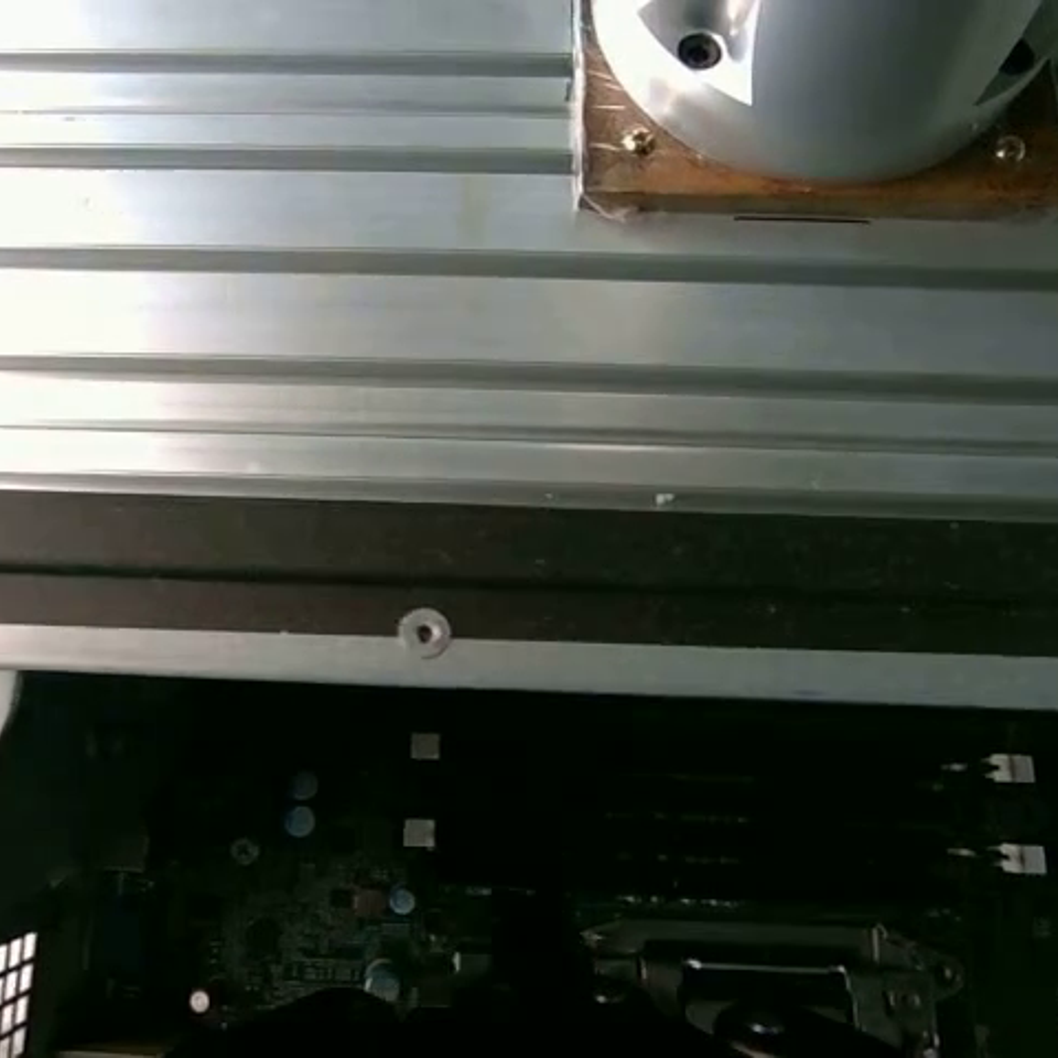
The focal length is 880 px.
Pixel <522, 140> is 0 millimeters above the table.
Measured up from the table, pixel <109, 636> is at 174 millimeters.
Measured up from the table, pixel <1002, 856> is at 41 millimeters.
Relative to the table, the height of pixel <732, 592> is 175 millimeters.
